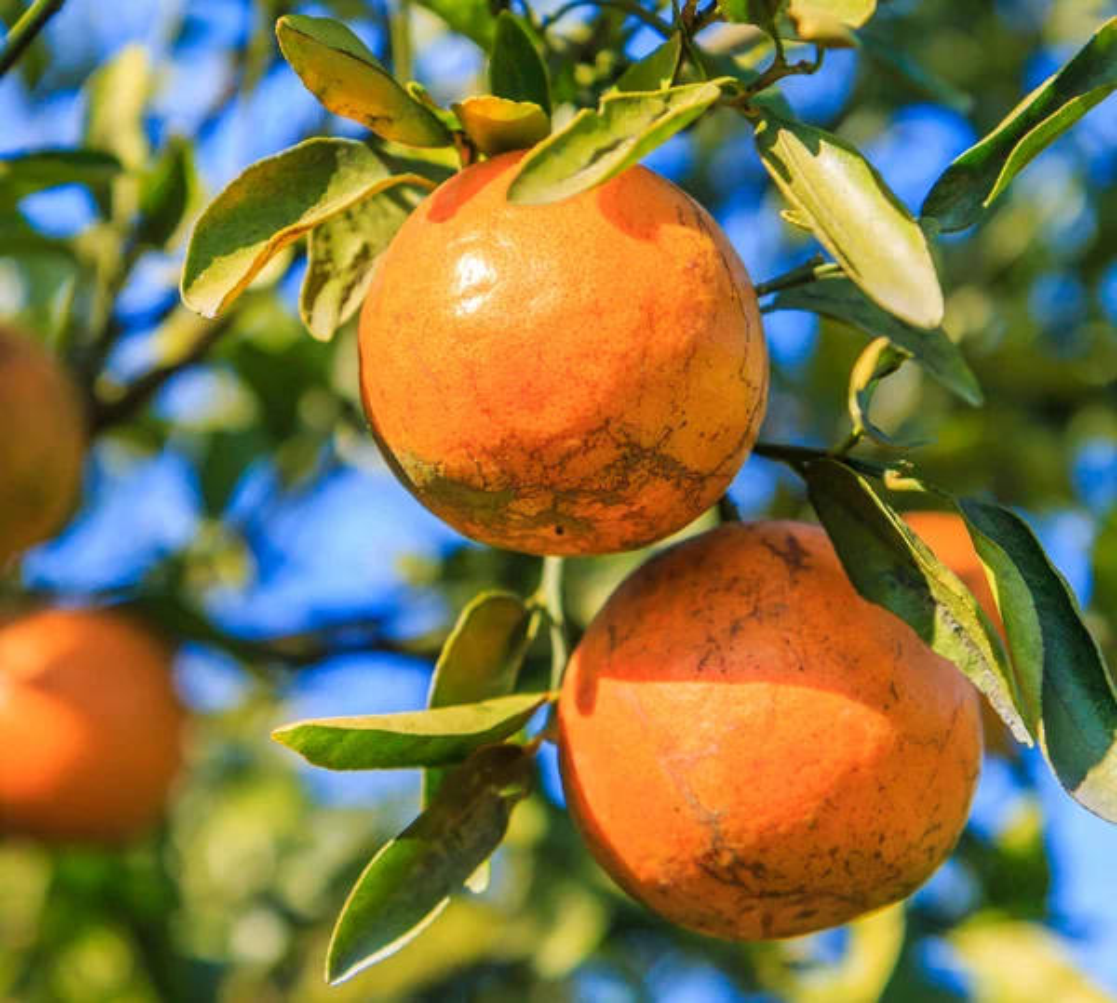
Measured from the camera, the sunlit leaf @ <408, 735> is 392 millimeters away.
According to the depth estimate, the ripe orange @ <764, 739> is 390 millimeters from the camera.
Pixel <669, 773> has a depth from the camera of 393 millimeters.
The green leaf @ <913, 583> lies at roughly 388 millimeters from the camera.
